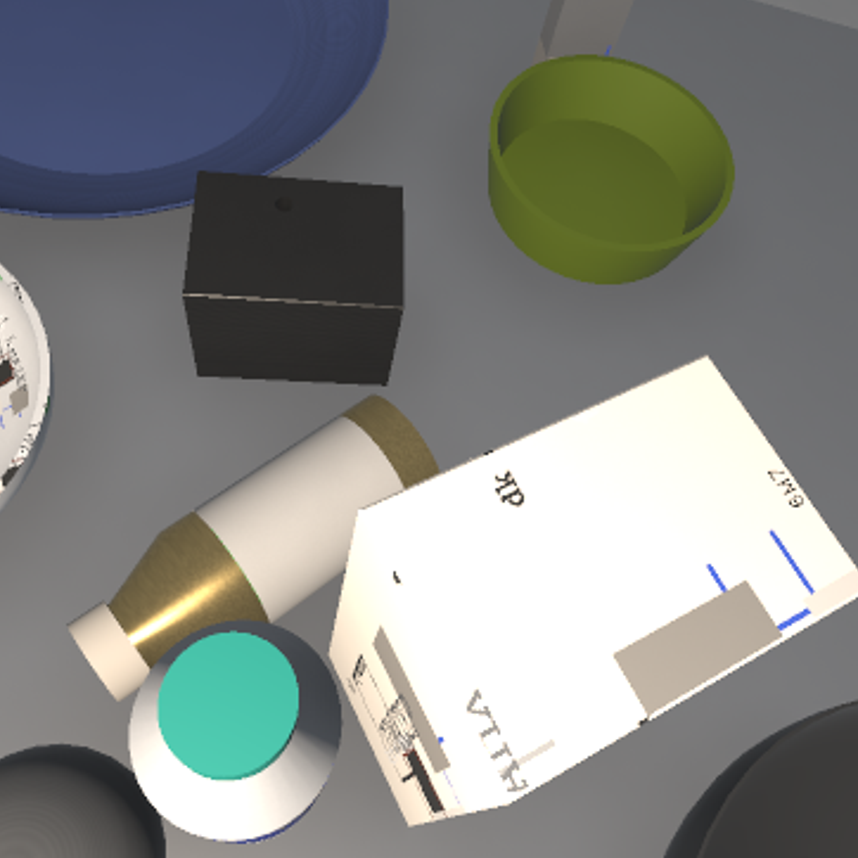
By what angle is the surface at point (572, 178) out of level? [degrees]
0 degrees

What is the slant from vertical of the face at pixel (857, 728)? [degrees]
17 degrees

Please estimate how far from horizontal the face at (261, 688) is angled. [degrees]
0 degrees

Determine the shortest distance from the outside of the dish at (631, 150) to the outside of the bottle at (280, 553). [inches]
4 inches

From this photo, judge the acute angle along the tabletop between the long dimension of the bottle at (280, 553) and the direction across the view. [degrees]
39 degrees

